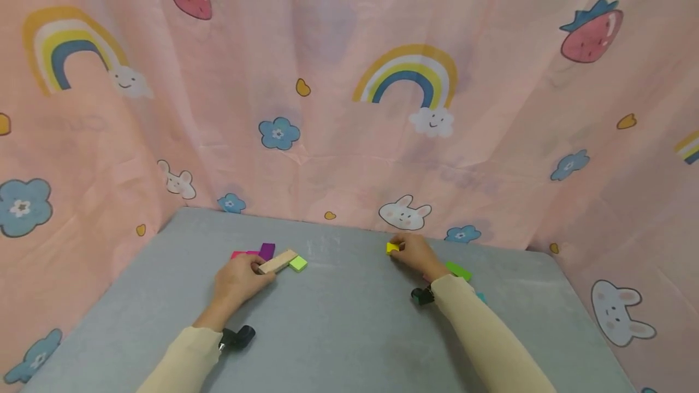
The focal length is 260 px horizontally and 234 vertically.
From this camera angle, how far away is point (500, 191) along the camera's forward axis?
58.9 cm

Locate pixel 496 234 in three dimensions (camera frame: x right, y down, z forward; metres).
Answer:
(0.401, 0.106, 0.674)

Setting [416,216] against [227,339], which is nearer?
[227,339]

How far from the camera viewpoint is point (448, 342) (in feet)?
1.662

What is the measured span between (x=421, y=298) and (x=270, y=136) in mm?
475

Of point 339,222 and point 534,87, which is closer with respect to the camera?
point 534,87

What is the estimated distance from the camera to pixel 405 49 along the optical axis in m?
0.430

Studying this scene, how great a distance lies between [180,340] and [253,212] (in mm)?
372

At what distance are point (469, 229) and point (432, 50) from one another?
468 millimetres

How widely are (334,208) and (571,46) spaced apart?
1.788ft

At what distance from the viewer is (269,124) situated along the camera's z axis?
1.759 feet

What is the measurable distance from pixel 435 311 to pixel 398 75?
1.697 feet

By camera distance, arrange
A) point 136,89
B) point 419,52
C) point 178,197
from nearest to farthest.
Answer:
point 419,52, point 136,89, point 178,197

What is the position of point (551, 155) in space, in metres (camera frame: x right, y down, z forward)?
(0.422, -0.090, 0.526)

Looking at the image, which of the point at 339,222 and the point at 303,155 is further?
the point at 339,222

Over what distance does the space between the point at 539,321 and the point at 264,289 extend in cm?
57.5

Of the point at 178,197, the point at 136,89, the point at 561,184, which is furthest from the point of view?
the point at 178,197

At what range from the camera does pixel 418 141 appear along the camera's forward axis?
53.6 cm

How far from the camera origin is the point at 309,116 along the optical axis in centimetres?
52.1

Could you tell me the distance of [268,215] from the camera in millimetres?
710

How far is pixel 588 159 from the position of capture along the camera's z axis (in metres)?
0.547

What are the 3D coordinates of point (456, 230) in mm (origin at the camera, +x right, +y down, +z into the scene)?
(300, 96, 678)

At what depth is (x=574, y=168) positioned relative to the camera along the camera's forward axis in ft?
1.816
